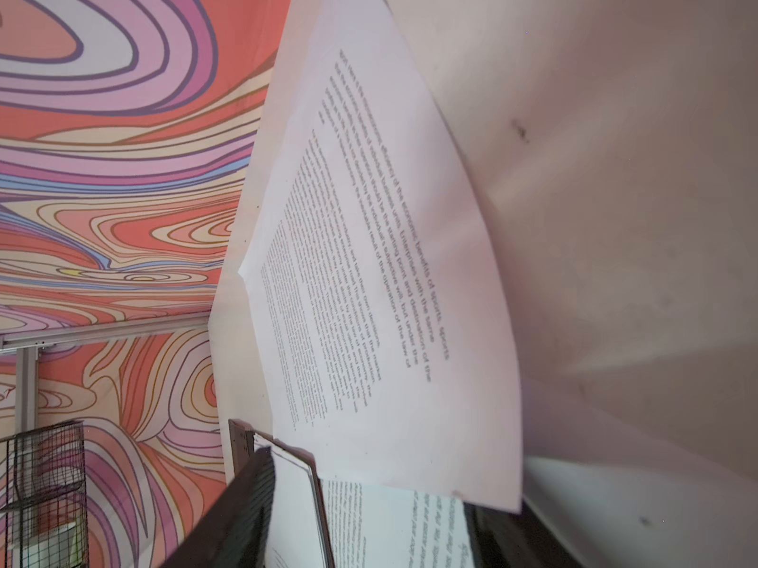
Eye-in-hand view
jaw tip to the top loose sheet seen at [392, 270] distance ... 7 centimeters.
